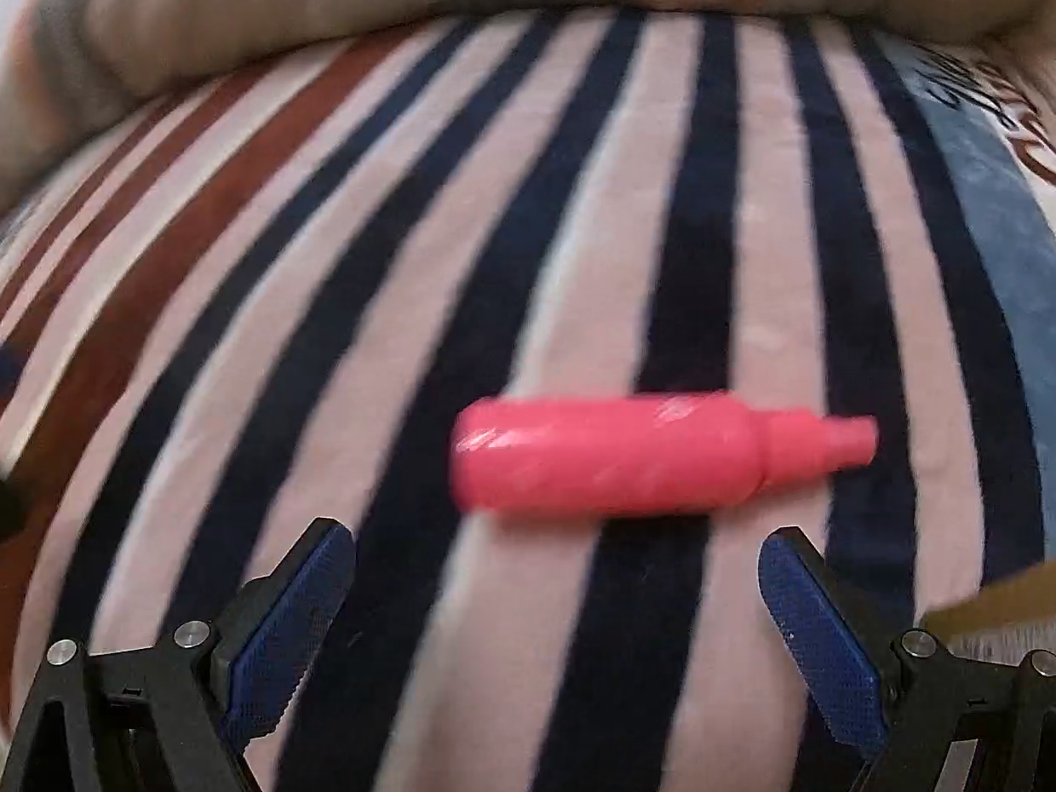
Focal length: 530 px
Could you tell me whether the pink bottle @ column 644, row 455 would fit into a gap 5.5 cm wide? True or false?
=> True
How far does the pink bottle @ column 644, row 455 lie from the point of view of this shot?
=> 12.9 cm
